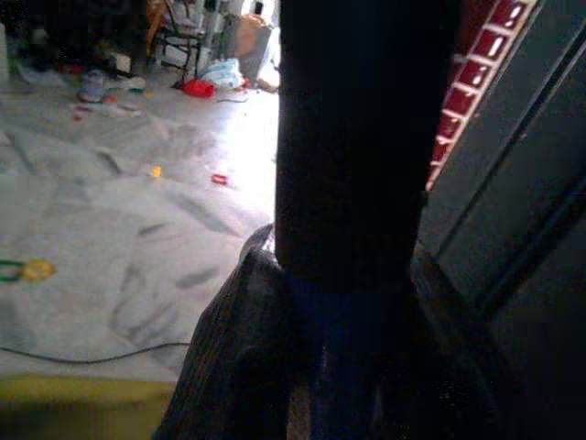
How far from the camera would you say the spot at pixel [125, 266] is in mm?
1141 mm.
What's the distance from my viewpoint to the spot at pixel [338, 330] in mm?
65 mm.
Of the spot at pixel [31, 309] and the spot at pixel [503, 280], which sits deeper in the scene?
The spot at pixel [31, 309].
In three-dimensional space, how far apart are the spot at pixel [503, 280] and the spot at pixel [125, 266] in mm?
1077 mm.
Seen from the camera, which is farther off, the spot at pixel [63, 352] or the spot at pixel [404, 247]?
The spot at pixel [63, 352].
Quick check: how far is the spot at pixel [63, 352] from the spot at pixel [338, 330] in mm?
1014 mm.
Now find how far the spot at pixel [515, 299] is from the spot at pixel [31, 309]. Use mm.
1052 mm.
